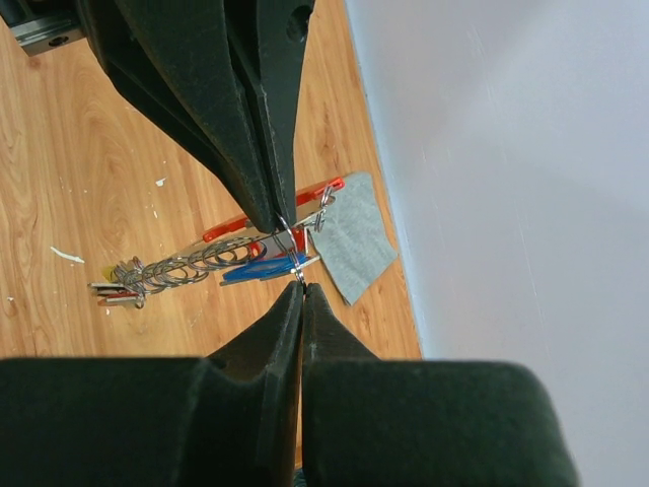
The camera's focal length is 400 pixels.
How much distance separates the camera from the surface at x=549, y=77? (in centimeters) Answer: 62.6 centimeters
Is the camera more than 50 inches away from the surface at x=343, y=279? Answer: No
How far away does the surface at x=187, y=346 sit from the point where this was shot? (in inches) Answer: 18.8 inches
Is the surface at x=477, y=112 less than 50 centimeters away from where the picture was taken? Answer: No
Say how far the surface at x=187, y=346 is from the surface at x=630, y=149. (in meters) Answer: 0.672 meters
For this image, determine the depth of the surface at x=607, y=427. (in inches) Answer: 24.8 inches
